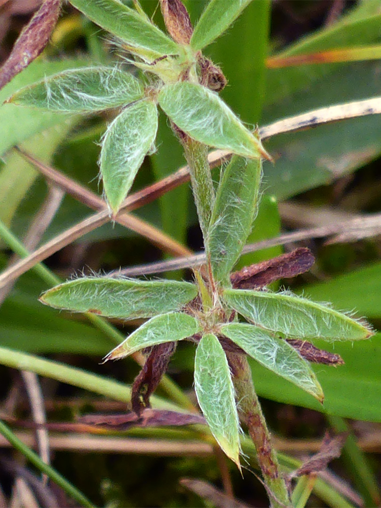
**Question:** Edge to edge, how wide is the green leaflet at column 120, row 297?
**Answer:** Roughly 3 mm.

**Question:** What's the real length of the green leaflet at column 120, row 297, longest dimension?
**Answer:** 12 mm or so.

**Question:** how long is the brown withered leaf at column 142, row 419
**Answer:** Approximately 12 mm.

